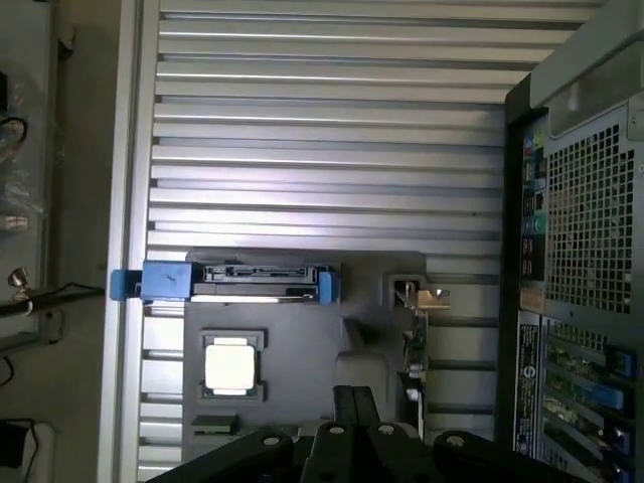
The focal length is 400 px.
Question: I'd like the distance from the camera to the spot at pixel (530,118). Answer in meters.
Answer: 0.327 m

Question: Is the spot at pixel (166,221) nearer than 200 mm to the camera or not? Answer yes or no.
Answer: no

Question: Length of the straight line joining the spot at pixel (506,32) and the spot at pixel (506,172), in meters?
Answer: 0.137 m

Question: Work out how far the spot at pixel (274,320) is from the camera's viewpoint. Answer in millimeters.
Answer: 354 mm

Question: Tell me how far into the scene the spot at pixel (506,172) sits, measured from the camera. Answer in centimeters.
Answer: 34.8 cm

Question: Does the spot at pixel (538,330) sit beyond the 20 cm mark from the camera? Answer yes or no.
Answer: yes

